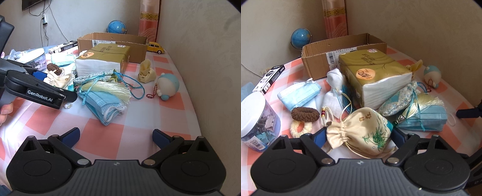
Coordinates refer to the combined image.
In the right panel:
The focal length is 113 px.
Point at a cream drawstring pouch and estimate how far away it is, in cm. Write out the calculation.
Position in the image: (361, 132)
Edge pixels: (329, 124), (390, 135)
Apparent size = √((390 - 329)² + (135 - 124)²) = 62 px
True size ≈ 7.2 cm
Distance = focal length × true size / apparent size = 113 × 7.2 / 62 = 13.1 cm
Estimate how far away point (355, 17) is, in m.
0.593
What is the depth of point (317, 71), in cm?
25.3
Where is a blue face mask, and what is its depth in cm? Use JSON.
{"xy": [300, 94], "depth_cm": 19.0}
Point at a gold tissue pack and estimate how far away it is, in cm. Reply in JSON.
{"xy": [373, 75], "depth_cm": 16.3}
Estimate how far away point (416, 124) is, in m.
0.142
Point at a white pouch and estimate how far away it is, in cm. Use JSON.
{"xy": [335, 92], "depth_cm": 19.3}
